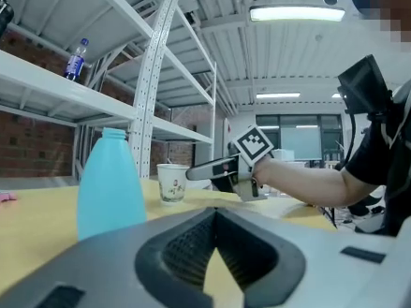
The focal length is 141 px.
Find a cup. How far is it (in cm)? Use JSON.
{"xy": [171, 181], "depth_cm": 28.7}
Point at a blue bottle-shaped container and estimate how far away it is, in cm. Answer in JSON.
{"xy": [110, 179], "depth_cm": 11.5}
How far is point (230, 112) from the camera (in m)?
5.012
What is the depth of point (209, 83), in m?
3.122
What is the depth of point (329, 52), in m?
2.115
